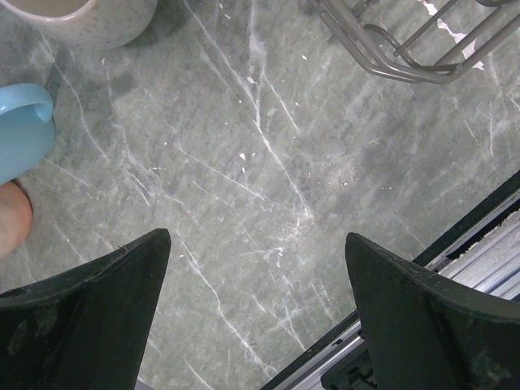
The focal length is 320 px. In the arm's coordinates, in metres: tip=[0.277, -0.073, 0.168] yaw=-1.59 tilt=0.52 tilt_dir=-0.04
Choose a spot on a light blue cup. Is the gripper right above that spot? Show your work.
Light blue cup: pixel (26, 103)
Going straight down, the gripper lands at: (261, 159)
Error right in the image ≈ -0.147 m
Error up in the image ≈ 0.058 m
Image right, in the arm's axes = (cos(yaw), sin(yaw)) = (cos(-1.59), sin(-1.59)) = (-0.019, -1.000)
Image up, in the arm's axes = (-sin(yaw), cos(yaw)) = (1.000, -0.019)
Move = error right × image right + error up × image up = -0.147 × (-0.019, -1.000) + 0.058 × (1.000, -0.019) = (0.061, 0.146) m
Goal = tip + move = (0.277, -0.073) + (0.061, 0.146) = (0.338, 0.073) m
Length of the move = √(0.061² + 0.146²) = 0.158 m
Lined up (within 0.02 m)? 0.158 ≥ 0.02, so no
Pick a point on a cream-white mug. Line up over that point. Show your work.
Cream-white mug: pixel (94, 23)
Going straight down, the gripper lands at: (261, 159)
Error right in the image ≈ -0.101 m
Error up in the image ≈ 0.103 m
Image right, in the arm's axes = (cos(yaw), sin(yaw)) = (cos(-1.59), sin(-1.59)) = (-0.019, -1.000)
Image up, in the arm's axes = (-sin(yaw), cos(yaw)) = (1.000, -0.019)
Move = error right × image right + error up × image up = -0.101 × (-0.019, -1.000) + 0.103 × (1.000, -0.019) = (0.105, 0.099) m
Goal = tip + move = (0.277, -0.073) + (0.105, 0.099) = (0.382, 0.026) m
Length of the move = √(0.105² + 0.099²) = 0.144 m
Lined up already (within 0.02 m)? 0.144 ≥ 0.02, so no
